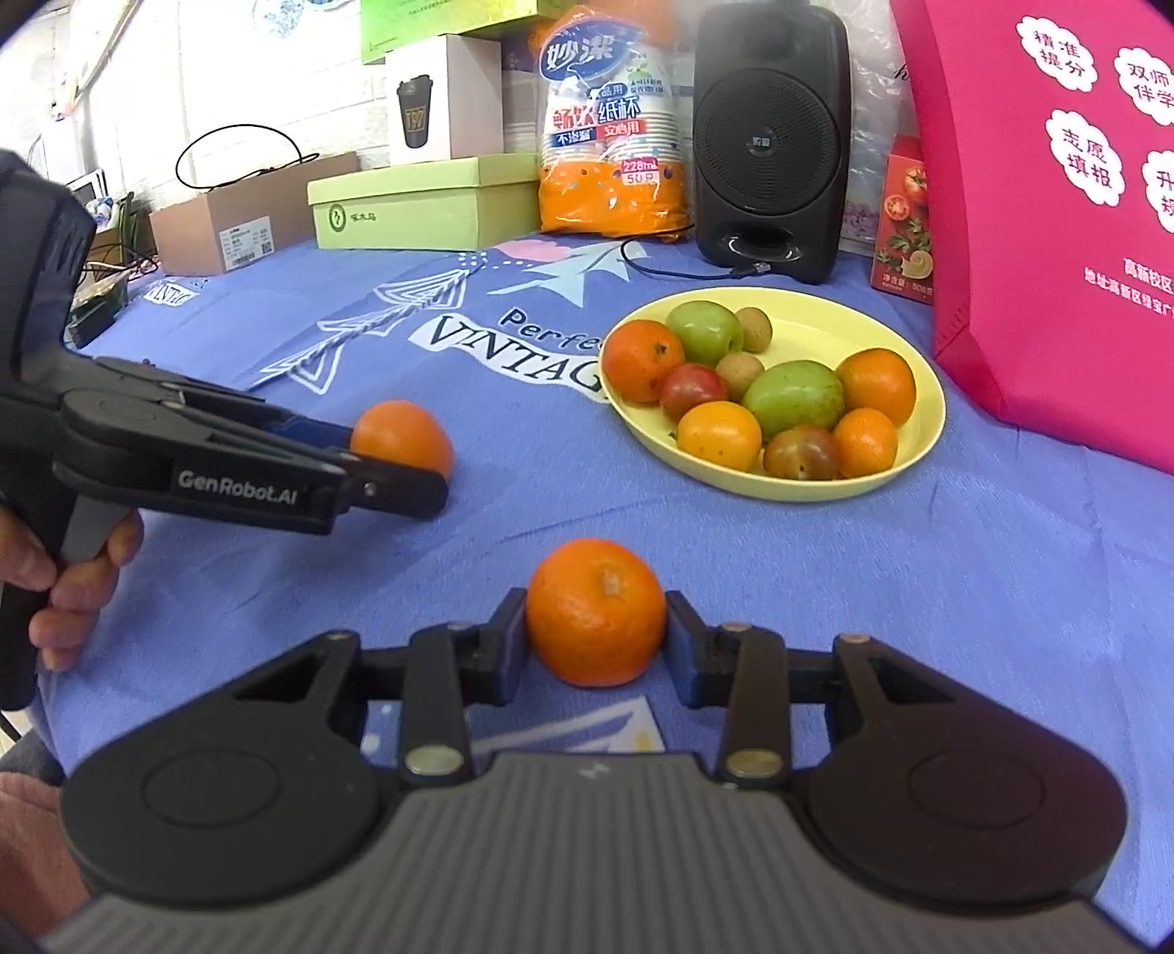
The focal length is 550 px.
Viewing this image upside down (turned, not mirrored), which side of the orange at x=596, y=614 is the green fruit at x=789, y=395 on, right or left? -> left
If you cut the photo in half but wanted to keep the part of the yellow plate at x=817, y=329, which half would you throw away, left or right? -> left
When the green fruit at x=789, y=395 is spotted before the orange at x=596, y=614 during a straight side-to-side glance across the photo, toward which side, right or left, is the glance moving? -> left
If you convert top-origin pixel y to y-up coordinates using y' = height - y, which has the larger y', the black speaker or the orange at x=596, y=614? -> the black speaker
